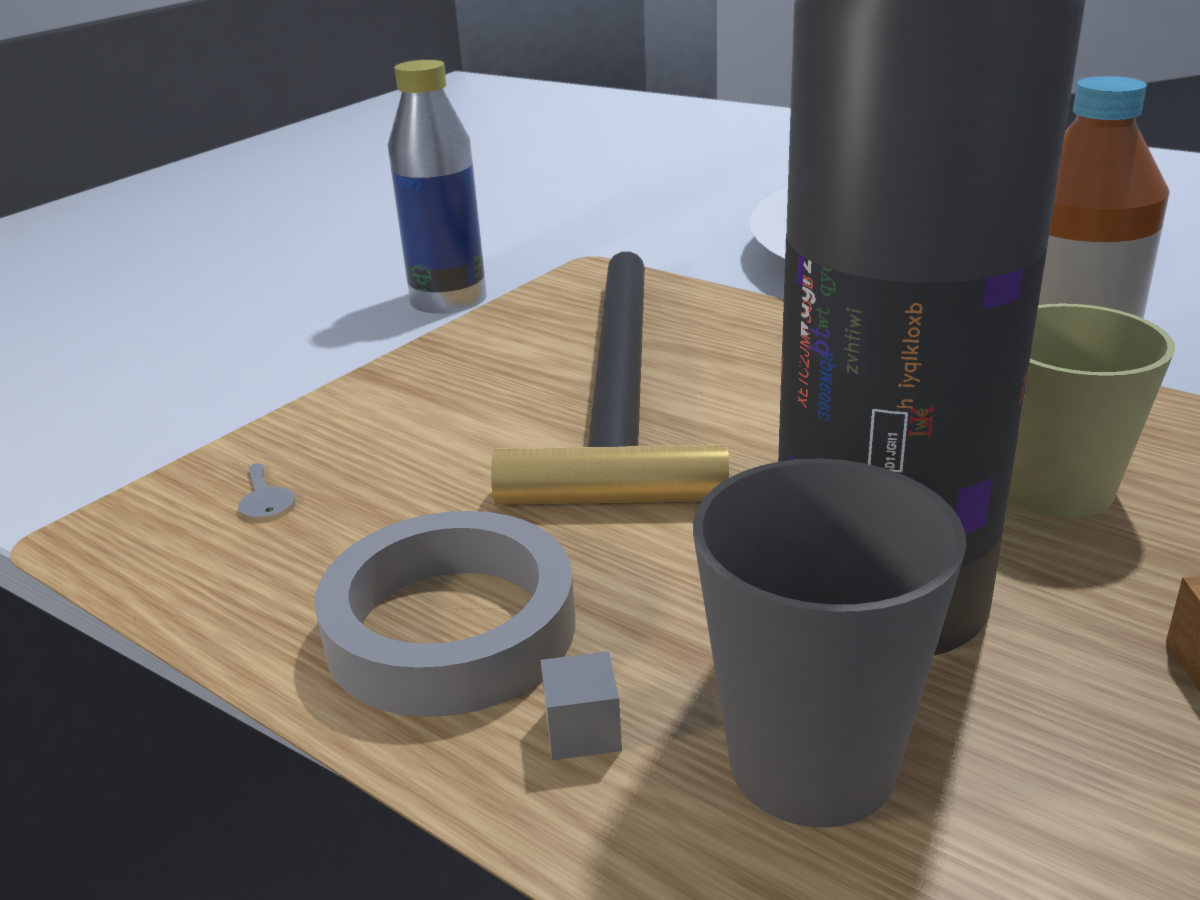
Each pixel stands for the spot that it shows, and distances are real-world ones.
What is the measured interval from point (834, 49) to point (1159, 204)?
0.275 m

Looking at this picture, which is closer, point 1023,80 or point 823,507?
point 1023,80

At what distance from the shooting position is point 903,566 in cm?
37.6

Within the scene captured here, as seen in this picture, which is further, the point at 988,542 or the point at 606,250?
the point at 606,250

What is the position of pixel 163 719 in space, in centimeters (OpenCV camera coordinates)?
(-48.3, 29.8, 126.9)

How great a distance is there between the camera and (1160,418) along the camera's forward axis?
23.19 inches

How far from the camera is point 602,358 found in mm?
631

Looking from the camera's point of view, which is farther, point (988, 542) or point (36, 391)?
point (36, 391)

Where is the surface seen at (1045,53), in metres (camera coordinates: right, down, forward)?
(0.130, -0.115, 0.333)

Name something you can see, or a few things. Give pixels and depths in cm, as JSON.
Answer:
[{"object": "bottle", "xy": [435, 194], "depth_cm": 71.5}, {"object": "cup", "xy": [819, 663], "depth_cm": 32.6}]

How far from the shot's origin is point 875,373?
38.3 centimetres

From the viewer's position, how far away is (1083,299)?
0.558 metres

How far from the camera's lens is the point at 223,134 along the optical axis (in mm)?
1142

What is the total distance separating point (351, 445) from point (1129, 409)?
1.231ft

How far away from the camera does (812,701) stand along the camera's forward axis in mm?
337

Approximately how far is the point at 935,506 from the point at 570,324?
0.402 meters

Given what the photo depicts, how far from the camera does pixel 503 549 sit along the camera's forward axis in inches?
19.26

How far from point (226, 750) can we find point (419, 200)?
88.8 centimetres
